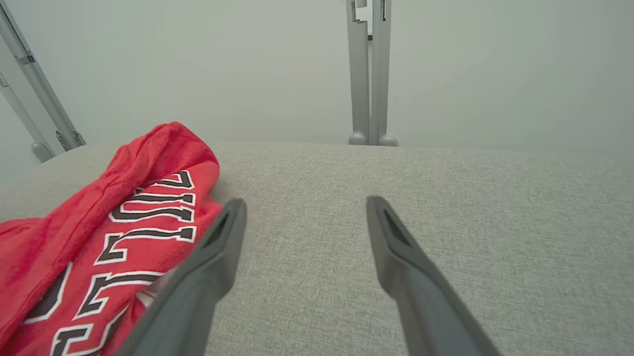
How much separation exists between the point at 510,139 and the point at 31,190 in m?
0.81

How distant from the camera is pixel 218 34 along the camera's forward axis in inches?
26.16

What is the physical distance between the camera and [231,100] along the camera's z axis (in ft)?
2.47

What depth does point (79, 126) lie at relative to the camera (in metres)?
0.99

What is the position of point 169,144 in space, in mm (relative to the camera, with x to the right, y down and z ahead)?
(-133, -30, 262)

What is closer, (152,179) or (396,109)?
(152,179)

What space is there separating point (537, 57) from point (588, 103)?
12.2 cm

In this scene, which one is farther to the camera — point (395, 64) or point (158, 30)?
point (158, 30)

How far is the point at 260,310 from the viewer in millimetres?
200

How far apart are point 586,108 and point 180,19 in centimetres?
82.1

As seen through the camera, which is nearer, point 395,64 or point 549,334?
point 549,334

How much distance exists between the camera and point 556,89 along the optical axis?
53.6 centimetres

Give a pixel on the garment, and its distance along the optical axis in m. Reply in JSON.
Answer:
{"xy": [86, 258], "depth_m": 0.186}

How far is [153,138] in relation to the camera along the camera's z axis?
24.8 cm

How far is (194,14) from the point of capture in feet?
2.15

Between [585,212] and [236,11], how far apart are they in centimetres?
65.8

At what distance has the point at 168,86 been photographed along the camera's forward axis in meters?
0.78

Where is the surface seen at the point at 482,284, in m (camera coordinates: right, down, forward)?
(0.108, 0.070, 0.203)
